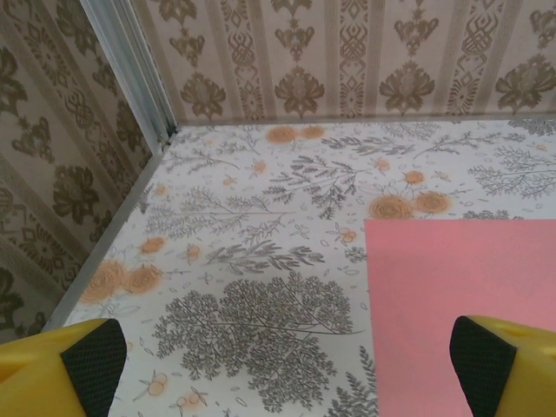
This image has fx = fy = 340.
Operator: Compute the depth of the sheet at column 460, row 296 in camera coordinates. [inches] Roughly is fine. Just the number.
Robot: 10
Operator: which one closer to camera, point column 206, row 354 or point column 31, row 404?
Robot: point column 31, row 404
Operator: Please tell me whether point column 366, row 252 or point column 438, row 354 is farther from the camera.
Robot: point column 366, row 252
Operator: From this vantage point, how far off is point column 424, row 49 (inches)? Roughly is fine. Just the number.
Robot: 16
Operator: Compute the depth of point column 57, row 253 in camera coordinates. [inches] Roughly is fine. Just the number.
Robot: 14
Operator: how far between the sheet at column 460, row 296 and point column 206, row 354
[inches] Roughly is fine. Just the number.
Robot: 8
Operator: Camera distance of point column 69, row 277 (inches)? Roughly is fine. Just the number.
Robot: 15
